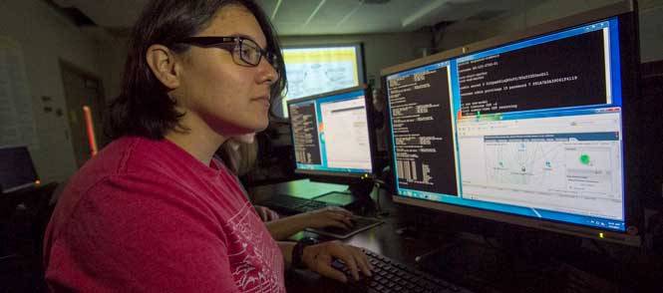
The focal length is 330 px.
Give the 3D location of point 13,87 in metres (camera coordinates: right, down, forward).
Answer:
(-2.72, -0.51, 2.82)

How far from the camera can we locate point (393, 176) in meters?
0.95

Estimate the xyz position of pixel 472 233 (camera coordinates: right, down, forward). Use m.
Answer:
(0.37, 0.23, 0.87)

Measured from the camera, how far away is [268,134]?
72.2 inches

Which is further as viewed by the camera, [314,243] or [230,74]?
[314,243]

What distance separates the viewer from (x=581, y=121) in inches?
21.4

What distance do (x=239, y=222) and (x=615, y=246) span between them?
32.5 inches

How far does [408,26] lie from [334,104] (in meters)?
4.91

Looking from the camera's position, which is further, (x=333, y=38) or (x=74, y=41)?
(x=333, y=38)

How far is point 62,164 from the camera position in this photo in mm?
3514

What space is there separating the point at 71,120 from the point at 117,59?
1.35 m

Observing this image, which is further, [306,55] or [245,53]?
[306,55]

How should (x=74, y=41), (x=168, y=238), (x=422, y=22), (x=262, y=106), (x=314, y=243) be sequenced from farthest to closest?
(x=422, y=22), (x=74, y=41), (x=314, y=243), (x=262, y=106), (x=168, y=238)

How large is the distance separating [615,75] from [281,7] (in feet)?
13.7

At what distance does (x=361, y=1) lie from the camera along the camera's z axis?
4.28m

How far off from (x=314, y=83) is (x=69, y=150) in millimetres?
3487

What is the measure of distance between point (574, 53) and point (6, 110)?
3.77 metres

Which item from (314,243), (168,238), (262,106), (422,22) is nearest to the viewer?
(168,238)

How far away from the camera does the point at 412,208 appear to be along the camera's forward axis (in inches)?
42.4

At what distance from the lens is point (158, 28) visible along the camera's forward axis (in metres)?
0.58

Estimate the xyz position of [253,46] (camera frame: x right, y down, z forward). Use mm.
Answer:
(-151, -194, 638)

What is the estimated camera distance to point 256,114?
0.64 meters

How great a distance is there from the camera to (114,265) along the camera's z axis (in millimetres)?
381
